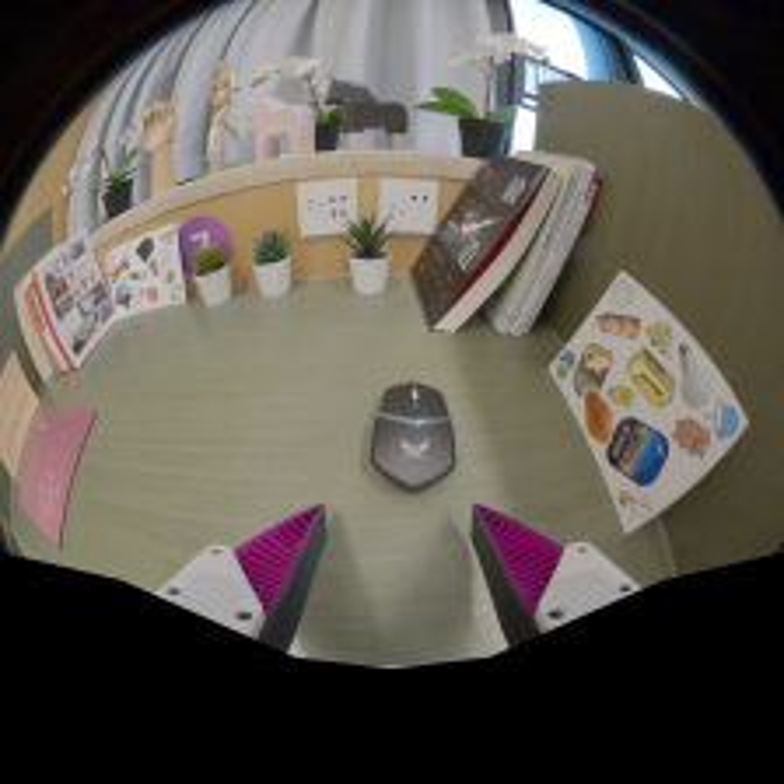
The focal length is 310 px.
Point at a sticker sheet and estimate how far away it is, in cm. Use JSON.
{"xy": [652, 397], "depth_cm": 19.2}
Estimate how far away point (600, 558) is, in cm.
7.9
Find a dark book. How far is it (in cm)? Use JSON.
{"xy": [488, 229], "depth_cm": 30.5}
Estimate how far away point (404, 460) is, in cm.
21.3
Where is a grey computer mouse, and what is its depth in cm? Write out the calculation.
Position in the image: (411, 435)
Edges: (376, 435), (453, 435)
Size in the image = 453 - 376 = 77 px
True size ≈ 5.8 cm
Depth = focal length · true size / size in the image = 310 · 5.8 / 77 = 23.4 cm
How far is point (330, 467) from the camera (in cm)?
23.3
